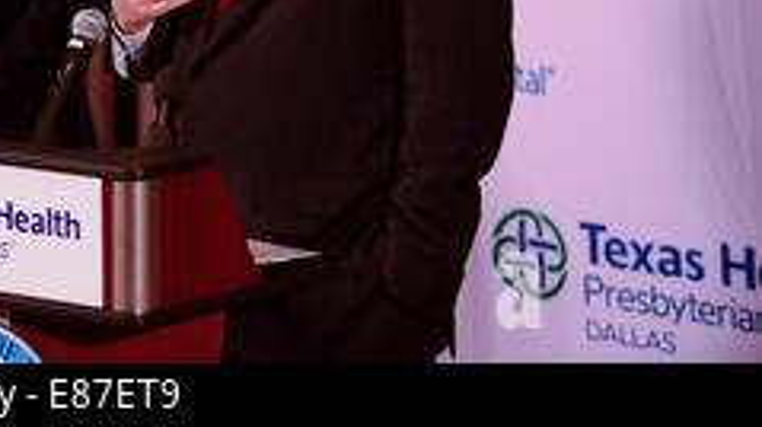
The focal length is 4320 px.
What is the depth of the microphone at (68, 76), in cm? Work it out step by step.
Edge pixels: (95, 8), (48, 143)
Physical size across the view ≈ 17.0 cm
Apparent size = √((95 - 48)² + (143 - 8)²) = 143 px
Depth = focal length × physical size / apparent size = 4320 × 17.0 / 143 = 513.6 cm
